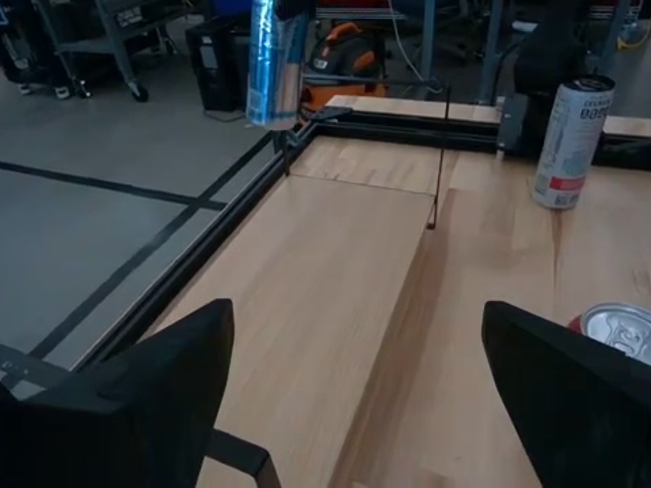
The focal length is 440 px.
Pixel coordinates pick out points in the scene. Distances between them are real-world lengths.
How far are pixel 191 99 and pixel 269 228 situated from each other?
346.0 cm

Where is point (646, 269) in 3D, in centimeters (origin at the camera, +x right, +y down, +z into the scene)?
(35.0, 2.7, 47.1)

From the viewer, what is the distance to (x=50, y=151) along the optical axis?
302.9cm

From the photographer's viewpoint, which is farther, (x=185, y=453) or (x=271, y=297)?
(x=271, y=297)

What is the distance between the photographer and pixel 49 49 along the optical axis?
12.237ft

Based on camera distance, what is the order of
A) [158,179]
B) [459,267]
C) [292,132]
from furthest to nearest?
[158,179]
[292,132]
[459,267]

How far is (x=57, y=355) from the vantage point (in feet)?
5.170

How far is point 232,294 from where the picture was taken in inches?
16.68

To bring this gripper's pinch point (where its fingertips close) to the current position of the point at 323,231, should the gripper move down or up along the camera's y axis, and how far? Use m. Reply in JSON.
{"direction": "up", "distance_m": 0.034}

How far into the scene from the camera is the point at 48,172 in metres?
2.774

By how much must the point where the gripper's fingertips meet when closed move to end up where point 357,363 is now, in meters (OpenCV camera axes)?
(0.015, 0.077, 0.244)

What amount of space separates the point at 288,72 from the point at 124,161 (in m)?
2.727

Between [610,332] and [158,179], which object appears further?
[158,179]

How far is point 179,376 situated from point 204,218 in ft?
7.257

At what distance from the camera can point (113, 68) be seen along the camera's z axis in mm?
4073

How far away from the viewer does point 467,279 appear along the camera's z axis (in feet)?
1.578

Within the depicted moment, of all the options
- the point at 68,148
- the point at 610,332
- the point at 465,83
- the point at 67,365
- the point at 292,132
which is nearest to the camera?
the point at 610,332

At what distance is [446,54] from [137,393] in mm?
4250

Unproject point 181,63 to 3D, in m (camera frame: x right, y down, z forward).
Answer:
(-1.444, -1.813, 4.404)

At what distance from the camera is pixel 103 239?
214.0 centimetres

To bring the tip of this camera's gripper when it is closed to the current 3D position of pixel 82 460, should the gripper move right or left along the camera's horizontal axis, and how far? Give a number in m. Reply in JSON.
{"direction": "left", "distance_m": 0.038}

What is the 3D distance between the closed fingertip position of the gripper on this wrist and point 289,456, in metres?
0.230

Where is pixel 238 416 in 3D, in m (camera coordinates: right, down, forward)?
(-0.065, 0.128, 0.324)

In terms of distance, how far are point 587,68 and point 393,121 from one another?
0.307 m

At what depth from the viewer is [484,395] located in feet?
1.221

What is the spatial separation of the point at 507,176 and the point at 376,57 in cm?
204.1

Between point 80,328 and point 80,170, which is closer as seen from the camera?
point 80,328
